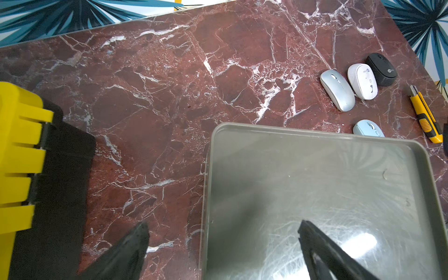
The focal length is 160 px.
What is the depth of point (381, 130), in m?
0.41
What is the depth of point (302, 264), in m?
0.12
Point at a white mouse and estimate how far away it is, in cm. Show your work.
Position in the image: (360, 74)
Opposite edges: (356, 63), (369, 99)
Size in pixels = sqrt((369 - 356)^2 + (99 - 63)^2) = 38 px
Real size ≈ 9.6 cm
Distance = focal length * real size / size in pixels = 160 * 9.6 / 38 = 40.4 cm
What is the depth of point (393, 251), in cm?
12.8
